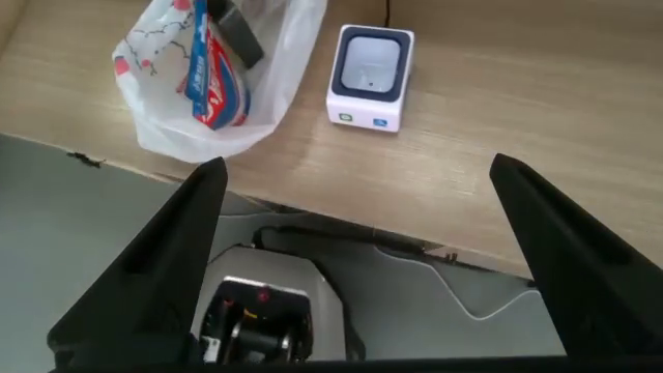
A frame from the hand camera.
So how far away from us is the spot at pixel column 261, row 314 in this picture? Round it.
It's about 90 cm away.
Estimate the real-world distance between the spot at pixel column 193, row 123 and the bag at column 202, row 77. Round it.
approx 8 cm
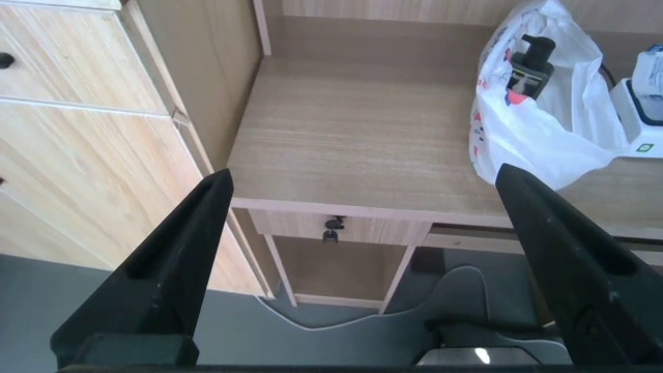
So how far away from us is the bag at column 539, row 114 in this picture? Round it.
It's about 40 cm away.
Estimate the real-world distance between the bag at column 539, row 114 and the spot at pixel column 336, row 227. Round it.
approx 30 cm
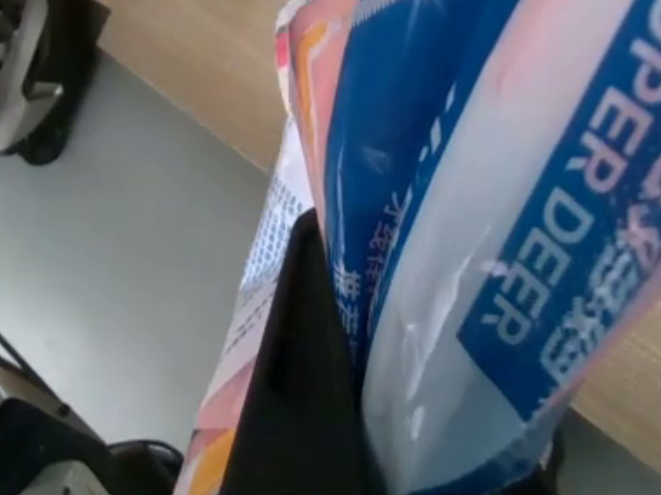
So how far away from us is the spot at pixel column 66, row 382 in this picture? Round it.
It's about 169 cm away.
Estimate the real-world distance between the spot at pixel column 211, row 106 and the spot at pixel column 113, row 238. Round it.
approx 122 cm
